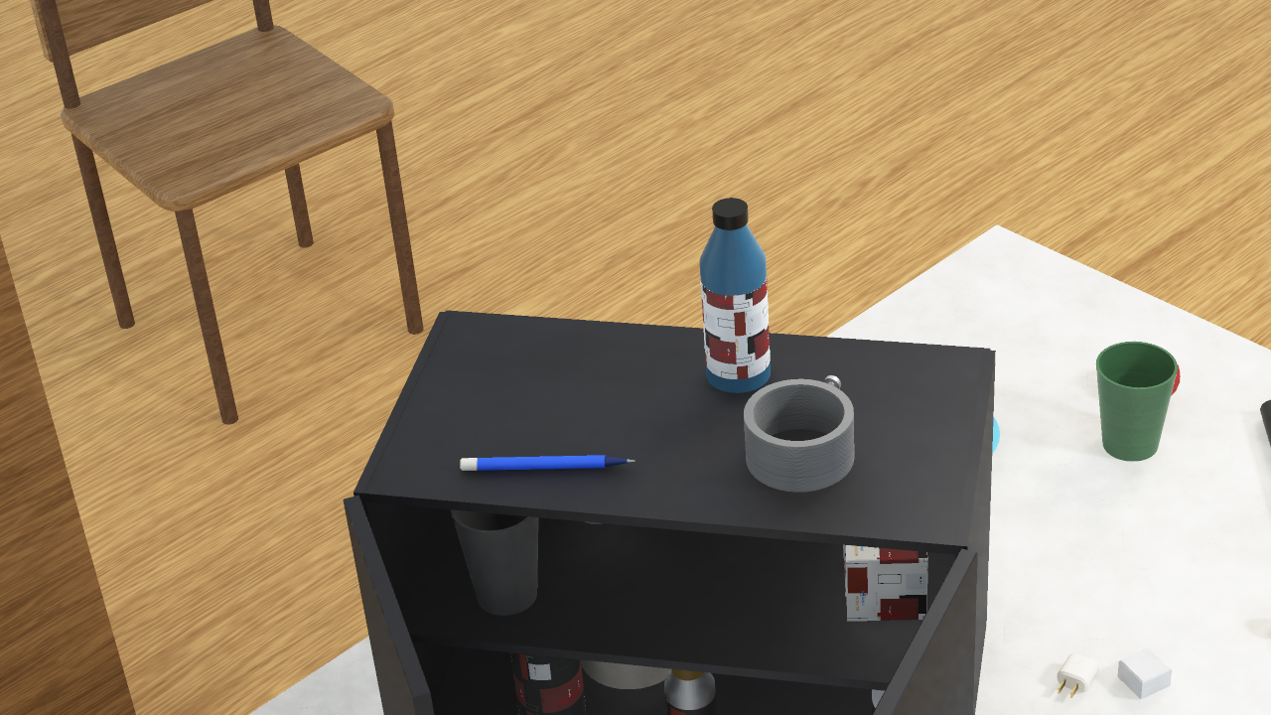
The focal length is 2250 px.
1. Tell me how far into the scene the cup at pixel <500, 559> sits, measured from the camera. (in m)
From the look of it, the cup at pixel <500, 559> is 2.0 m from the camera.
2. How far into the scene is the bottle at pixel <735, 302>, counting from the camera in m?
The photo places the bottle at pixel <735, 302> at a depth of 1.9 m.
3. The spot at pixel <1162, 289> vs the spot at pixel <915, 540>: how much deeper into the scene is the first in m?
The extra depth of the spot at pixel <1162, 289> over the spot at pixel <915, 540> is 2.2 m.
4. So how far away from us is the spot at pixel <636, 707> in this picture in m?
The spot at pixel <636, 707> appears at a camera distance of 2.1 m.
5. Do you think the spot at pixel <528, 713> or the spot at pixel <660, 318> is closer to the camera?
Checking the spot at pixel <528, 713> against the spot at pixel <660, 318>, the one with less depth is the spot at pixel <528, 713>.
